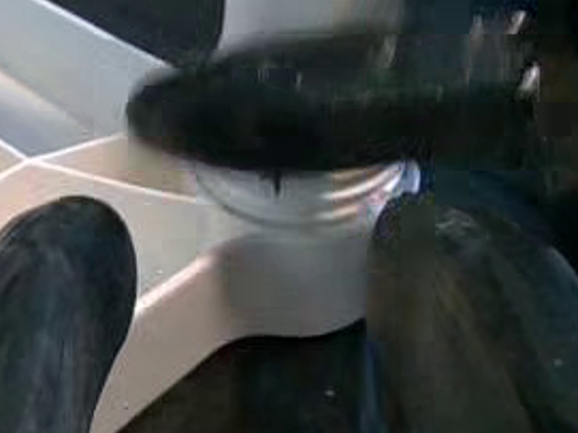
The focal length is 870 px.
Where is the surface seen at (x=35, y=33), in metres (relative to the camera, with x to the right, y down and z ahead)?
(-0.075, -0.055, 0.248)

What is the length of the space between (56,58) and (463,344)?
0.20 meters

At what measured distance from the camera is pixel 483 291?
77 millimetres

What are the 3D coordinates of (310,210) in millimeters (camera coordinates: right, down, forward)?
(4, -1, 182)

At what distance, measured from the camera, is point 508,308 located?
0.07 meters

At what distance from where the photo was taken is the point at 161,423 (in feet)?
0.62

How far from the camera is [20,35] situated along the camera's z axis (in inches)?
9.95

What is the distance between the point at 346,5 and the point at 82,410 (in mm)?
111

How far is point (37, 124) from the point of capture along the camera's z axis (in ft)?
0.80

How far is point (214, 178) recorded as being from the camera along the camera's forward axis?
0.18m

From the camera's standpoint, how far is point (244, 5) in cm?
17.2

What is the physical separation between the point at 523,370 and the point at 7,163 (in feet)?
0.51

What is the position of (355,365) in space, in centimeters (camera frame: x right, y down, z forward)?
(1.5, 3.4, 20.3)

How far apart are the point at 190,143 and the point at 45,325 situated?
10.1cm

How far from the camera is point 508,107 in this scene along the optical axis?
16.2 centimetres

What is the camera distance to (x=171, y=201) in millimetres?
196

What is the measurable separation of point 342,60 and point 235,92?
20 millimetres
